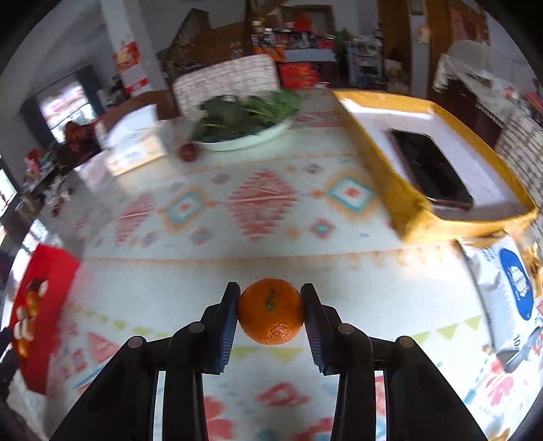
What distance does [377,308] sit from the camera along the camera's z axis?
12.7 cm

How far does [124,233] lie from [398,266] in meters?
0.311

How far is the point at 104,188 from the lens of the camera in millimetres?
350

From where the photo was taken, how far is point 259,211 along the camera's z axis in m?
0.207

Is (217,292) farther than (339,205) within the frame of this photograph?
No

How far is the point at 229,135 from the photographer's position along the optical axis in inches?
11.11

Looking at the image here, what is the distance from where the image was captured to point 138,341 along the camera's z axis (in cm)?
6.3

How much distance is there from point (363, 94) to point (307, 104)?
132mm

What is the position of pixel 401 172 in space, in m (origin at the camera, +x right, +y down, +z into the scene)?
(0.156, -0.072, 0.200)

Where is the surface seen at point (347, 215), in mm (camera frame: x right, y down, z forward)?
(73, -17, 183)

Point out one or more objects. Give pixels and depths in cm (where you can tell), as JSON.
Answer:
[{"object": "red tray", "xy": [40, 271]}, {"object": "tangerine", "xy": [270, 310], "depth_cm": 9.6}]

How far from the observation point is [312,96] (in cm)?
42.7

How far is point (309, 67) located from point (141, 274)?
221.0cm

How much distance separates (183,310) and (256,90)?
826 millimetres

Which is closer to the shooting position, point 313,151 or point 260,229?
point 260,229

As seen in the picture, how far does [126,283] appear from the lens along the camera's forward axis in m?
0.181

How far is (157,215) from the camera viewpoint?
23.8 cm

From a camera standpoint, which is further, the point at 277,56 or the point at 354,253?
the point at 277,56
